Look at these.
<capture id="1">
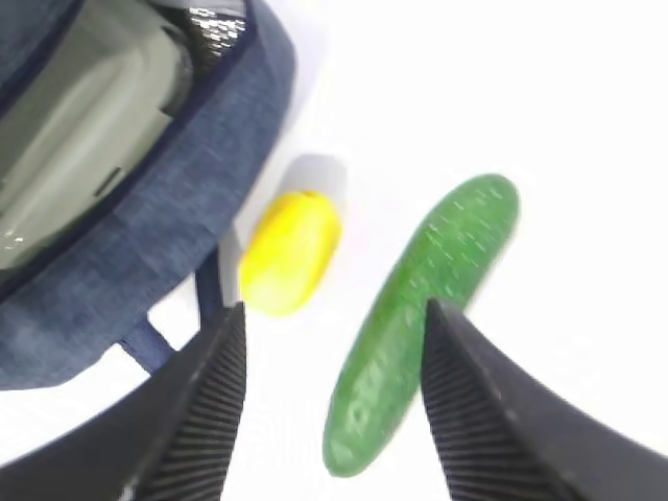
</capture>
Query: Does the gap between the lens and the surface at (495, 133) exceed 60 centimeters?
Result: nope
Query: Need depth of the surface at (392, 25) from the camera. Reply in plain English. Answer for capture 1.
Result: The scene depth at the surface at (392, 25) is 27.5 centimeters.
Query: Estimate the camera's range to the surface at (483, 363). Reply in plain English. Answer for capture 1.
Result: From the look of it, the surface at (483, 363) is 9.0 centimeters from the camera.
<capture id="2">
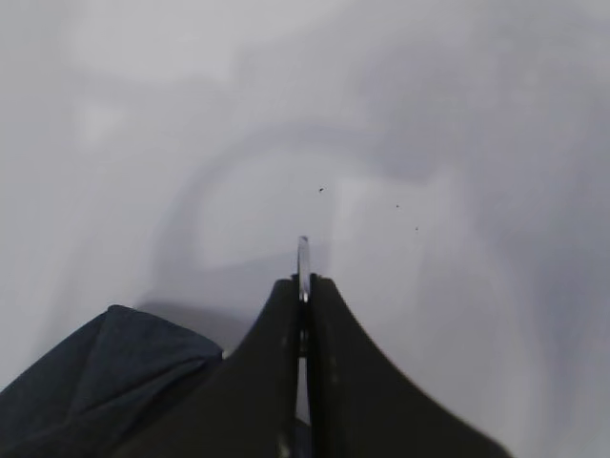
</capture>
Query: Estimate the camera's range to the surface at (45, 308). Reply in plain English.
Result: The distance from the camera to the surface at (45, 308) comes out to 24.0 centimeters.
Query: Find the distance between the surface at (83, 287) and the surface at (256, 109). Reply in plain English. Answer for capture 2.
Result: The segment joining the surface at (83, 287) and the surface at (256, 109) has a length of 12.6 centimeters.
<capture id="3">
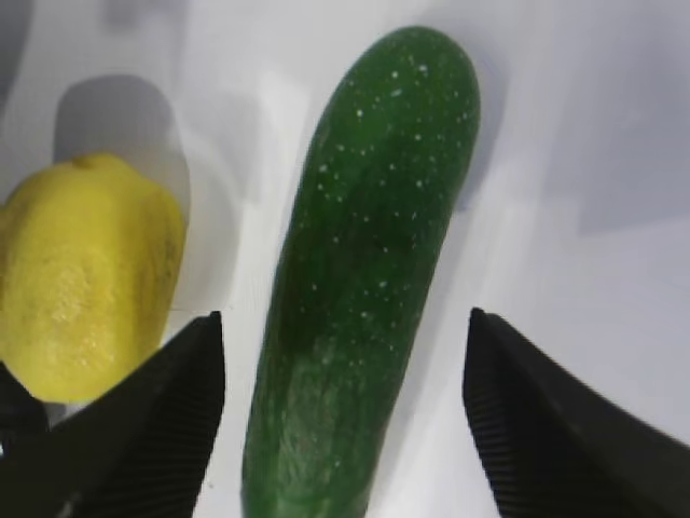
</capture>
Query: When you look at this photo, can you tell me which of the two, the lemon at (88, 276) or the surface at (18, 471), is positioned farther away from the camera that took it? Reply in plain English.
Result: Of the two, the lemon at (88, 276) and the surface at (18, 471), the farther is the lemon at (88, 276).
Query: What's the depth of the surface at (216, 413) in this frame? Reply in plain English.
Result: Along the camera's viewing axis, the surface at (216, 413) is 11.3 centimeters out.
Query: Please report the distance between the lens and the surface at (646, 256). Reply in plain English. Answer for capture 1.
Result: The z-distance from the camera to the surface at (646, 256) is 21.7 centimeters.
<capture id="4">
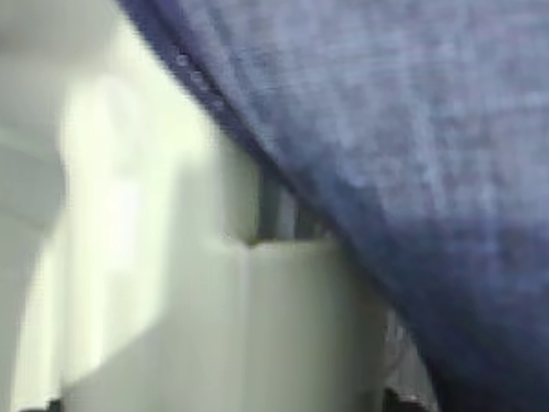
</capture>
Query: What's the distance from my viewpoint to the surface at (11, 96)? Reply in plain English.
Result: From the look of it, the surface at (11, 96) is 11.3 centimeters from the camera.
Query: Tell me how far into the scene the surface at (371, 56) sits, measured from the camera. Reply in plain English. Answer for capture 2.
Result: The distance between the lens and the surface at (371, 56) is 23.1 centimeters.
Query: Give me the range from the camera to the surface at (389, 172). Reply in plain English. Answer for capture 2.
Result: The surface at (389, 172) appears at a camera distance of 21.9 centimeters.
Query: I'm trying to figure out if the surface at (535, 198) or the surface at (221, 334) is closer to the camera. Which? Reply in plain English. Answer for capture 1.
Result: For the surface at (535, 198) versus the surface at (221, 334), closer to the camera is the surface at (221, 334).
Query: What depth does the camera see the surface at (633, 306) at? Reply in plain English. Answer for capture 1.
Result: From where the picture was taken, the surface at (633, 306) is about 21.8 centimeters away.
